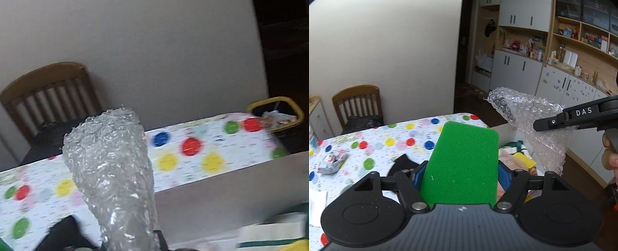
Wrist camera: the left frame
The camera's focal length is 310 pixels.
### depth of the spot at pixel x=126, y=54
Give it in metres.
1.267 m

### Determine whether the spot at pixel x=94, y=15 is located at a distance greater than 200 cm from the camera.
no

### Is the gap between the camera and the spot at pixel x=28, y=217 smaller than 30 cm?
no

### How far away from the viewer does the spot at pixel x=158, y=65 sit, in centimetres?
130.5 cm

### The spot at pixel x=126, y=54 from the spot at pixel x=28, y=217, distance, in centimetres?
86.0 cm

